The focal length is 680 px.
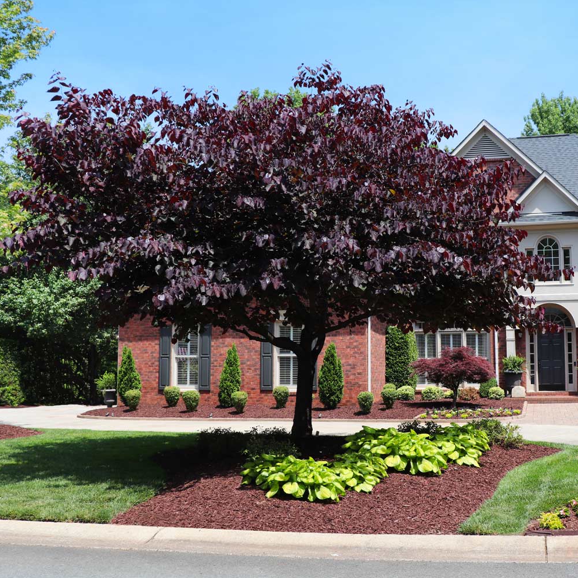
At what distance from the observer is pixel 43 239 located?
326 inches

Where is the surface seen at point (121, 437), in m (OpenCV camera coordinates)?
(-3.48, 3.08, 14.05)

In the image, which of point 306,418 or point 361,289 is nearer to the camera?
point 361,289

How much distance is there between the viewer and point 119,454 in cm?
1131

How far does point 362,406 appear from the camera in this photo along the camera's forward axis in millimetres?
19641

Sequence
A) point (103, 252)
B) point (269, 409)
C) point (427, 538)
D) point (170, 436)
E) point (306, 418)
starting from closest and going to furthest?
1. point (427, 538)
2. point (103, 252)
3. point (306, 418)
4. point (170, 436)
5. point (269, 409)

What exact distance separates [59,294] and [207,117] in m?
18.9

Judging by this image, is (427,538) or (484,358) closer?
(427,538)

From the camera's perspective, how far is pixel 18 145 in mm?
17937

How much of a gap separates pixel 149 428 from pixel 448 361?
888 cm

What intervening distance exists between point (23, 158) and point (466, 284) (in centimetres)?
595

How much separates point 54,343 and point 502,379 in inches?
692

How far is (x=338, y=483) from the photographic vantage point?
746cm

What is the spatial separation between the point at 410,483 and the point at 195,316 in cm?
403

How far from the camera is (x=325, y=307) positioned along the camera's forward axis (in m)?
10.7

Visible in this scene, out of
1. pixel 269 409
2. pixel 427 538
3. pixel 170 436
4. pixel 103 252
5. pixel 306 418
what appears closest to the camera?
pixel 427 538

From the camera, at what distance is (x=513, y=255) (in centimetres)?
861

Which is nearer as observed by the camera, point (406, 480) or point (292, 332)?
point (406, 480)

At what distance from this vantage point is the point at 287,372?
2169 centimetres

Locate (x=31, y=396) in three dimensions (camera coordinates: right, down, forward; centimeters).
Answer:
(-1020, 427, 2683)

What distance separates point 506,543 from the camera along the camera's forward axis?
20.2 feet

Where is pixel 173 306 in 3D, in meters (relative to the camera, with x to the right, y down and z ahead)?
(-1.57, 0.24, 9.20)

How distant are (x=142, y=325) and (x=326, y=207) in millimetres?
15205
